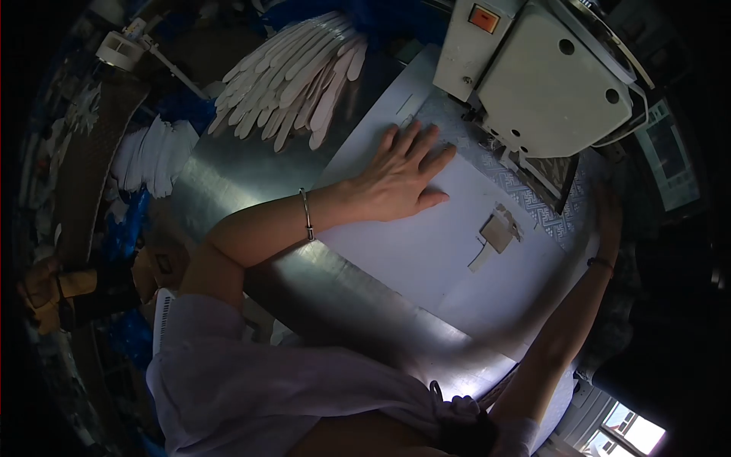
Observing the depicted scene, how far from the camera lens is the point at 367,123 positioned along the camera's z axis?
1.072 feet

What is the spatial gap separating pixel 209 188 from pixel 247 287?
0.605ft

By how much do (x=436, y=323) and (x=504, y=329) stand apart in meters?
0.126

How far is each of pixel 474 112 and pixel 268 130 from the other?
0.305 m

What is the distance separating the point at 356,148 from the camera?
32.6 centimetres

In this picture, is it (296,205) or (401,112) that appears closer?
(296,205)

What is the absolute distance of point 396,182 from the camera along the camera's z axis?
0.892 feet

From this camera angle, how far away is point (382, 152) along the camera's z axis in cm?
29.6

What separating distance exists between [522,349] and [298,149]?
0.511 metres

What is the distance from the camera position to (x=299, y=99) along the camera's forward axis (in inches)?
12.45

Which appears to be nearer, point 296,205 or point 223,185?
point 296,205

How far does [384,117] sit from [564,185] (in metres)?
0.325

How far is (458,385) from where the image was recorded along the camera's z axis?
0.312m

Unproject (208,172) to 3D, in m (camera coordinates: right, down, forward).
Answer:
(-0.289, -0.098, 0.336)

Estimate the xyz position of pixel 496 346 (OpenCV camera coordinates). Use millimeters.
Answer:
(206, 196, 312)

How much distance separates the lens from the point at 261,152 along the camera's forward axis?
33.6cm

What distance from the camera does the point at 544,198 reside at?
298 millimetres

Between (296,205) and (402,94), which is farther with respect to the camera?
(402,94)

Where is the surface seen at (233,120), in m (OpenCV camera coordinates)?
(-0.245, -0.191, 0.331)

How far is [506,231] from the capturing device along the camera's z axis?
0.316m

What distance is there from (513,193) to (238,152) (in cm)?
45.5
